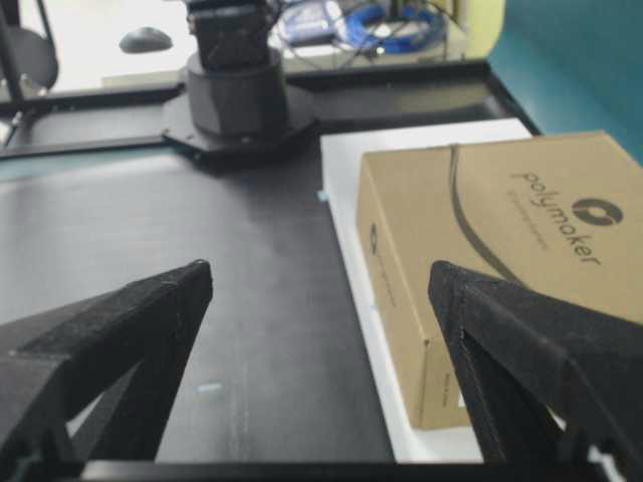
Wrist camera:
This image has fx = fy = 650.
Find the real distance, not the image one, between the point at x=324, y=374 and the point at x=189, y=192.
a. 6.8 cm
b. 19.0 cm
c. 11.4 cm
d. 31.6 cm

d.

Please tell me whether the point at x=426, y=57 or the point at x=189, y=192 is farther from the camera.
a. the point at x=426, y=57
b. the point at x=189, y=192

a.

Where along the depth axis is the point at x=174, y=190, counting from the camera?
a. 73.6 cm
b. 122.6 cm

a.

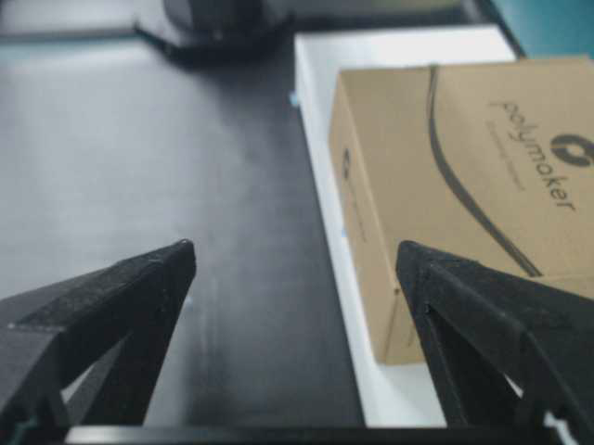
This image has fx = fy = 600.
Find the real distance, not the image one, between the point at x=128, y=141 and the point at x=524, y=311.
a. 102.1 cm
b. 56.2 cm

b.

Please tell me whether the point at x=524, y=311 or the point at x=503, y=227 is farther from the camera.
a. the point at x=503, y=227
b. the point at x=524, y=311

a.

Where along the depth axis is the point at x=312, y=46, counting from the camera?
a. 33.2 cm
b. 65.8 cm

b.

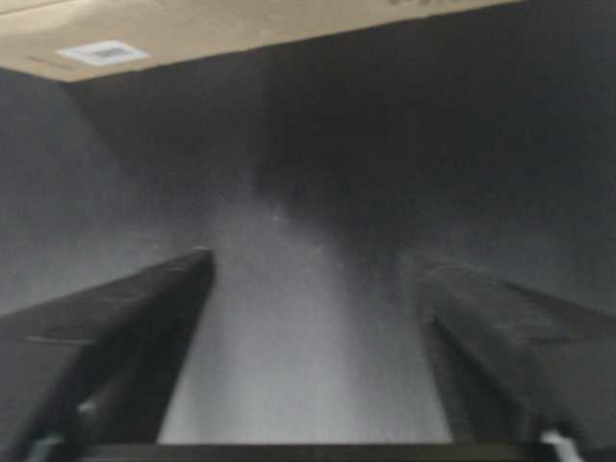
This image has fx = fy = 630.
Find the real distance, not the image one, between the point at x=115, y=236 and the point at x=362, y=75.
a. 41.3 cm
b. 20.5 cm
c. 10.2 cm

c.

Please tell me whether the point at x=115, y=236 or the point at x=496, y=372 is farther from the camera.
a. the point at x=115, y=236
b. the point at x=496, y=372

a.

Where along the depth axis is the point at x=438, y=289, counting from the camera?
a. 25.1 cm
b. 50.0 cm
c. 6.4 cm
d. 12.6 cm

d.

